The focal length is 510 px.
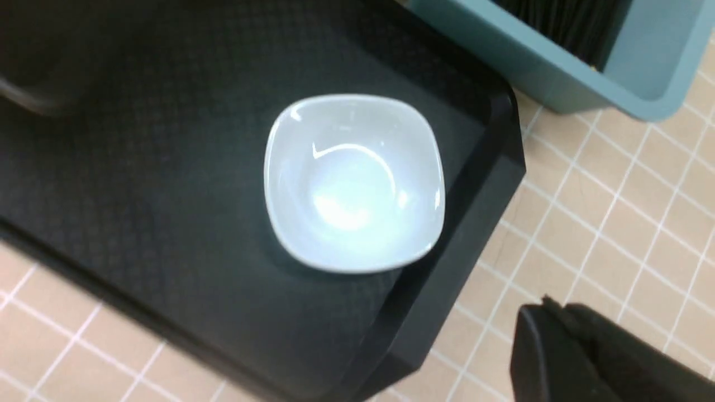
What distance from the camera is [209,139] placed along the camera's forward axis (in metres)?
0.369

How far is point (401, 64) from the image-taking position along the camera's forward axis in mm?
415

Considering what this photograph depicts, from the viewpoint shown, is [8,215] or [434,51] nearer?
[8,215]

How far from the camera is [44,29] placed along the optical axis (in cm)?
35.3

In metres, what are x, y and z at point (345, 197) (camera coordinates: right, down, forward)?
(-0.016, -0.009, 0.370)

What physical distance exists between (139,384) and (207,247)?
0.326ft

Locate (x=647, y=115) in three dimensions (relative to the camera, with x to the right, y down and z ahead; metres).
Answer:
(0.192, -0.065, 0.350)

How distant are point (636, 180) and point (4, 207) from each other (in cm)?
49.1

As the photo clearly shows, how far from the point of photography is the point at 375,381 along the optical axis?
346 mm

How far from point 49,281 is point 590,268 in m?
0.406

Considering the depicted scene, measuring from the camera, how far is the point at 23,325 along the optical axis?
327 millimetres

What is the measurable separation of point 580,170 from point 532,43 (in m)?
0.149

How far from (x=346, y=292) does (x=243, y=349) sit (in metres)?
0.082

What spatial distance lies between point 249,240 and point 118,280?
0.089 metres

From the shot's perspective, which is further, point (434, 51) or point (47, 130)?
point (434, 51)

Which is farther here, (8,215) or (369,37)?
(369,37)

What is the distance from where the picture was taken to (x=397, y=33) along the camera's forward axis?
41.7 centimetres

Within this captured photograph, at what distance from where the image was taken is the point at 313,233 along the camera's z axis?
35.4 cm

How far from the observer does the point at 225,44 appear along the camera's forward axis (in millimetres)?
383

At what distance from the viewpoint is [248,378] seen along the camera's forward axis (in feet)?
1.147

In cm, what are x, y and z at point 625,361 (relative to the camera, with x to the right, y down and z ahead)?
(4.3, 2.5, 8.6)
